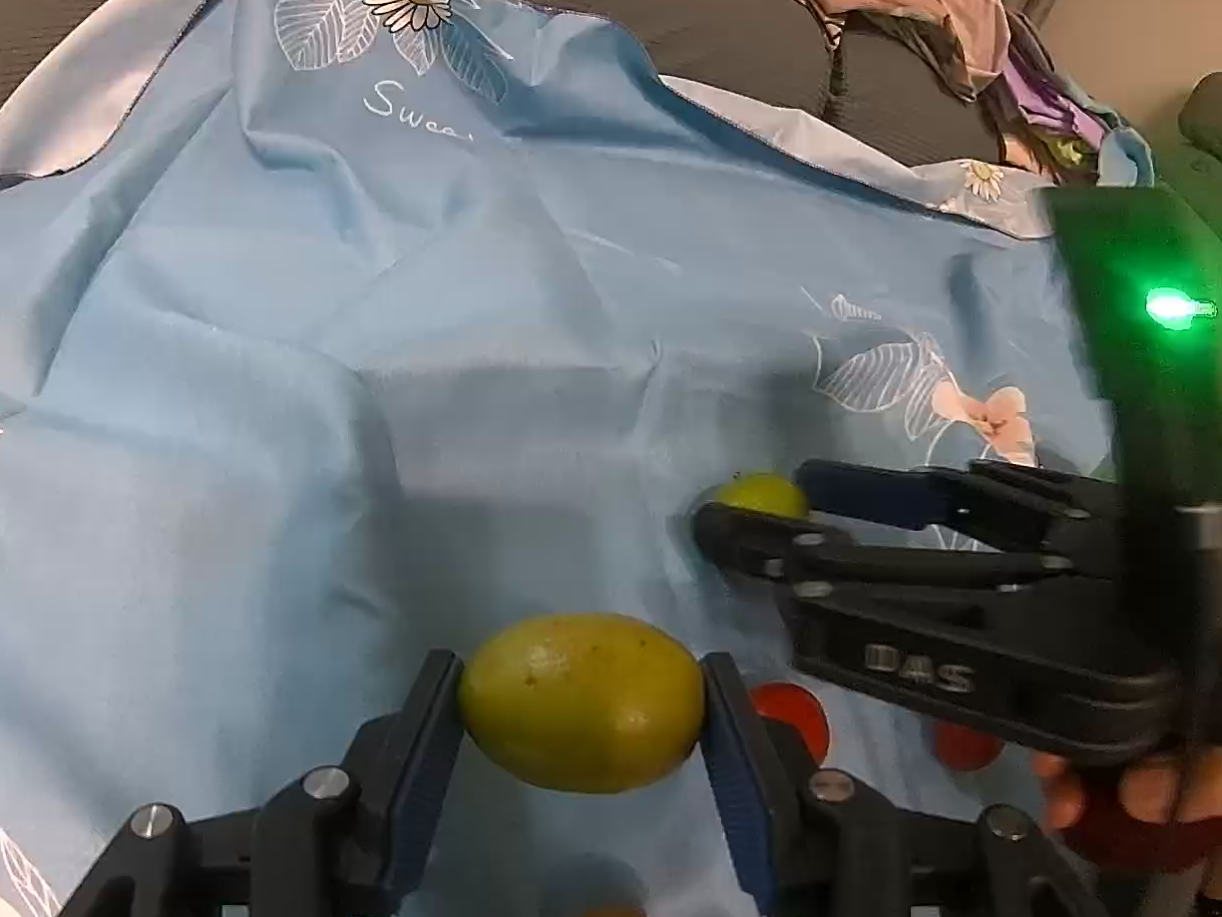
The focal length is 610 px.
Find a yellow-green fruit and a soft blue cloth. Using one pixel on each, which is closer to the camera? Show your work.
Yellow-green fruit: pixel (572, 700), depth ~ 9.6 cm
Soft blue cloth: pixel (388, 349), depth ~ 17.5 cm
Compare the depths: 9.6 < 17.5
Answer: yellow-green fruit
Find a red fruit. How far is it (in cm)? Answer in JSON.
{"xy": [782, 700], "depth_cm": 15.7}
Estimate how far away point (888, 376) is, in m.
0.265
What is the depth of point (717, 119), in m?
0.402
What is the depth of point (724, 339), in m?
0.233
